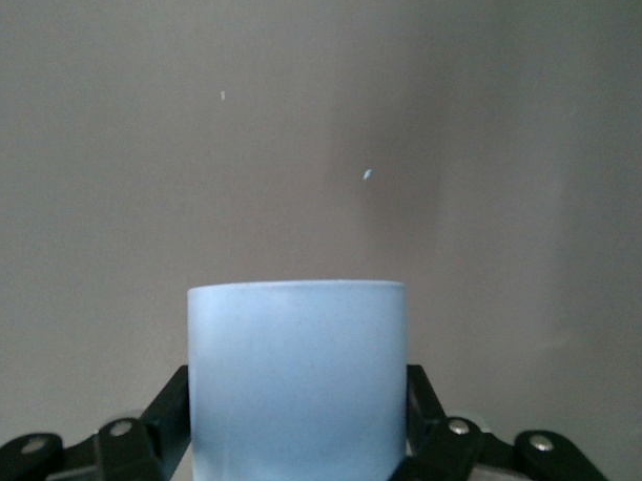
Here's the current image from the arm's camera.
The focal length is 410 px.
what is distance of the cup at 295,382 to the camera Close to 102 mm.
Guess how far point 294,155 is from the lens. 389 mm, roughly.
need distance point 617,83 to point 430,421 That's roughly 451 mm.
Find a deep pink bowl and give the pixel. I can't spot any deep pink bowl.
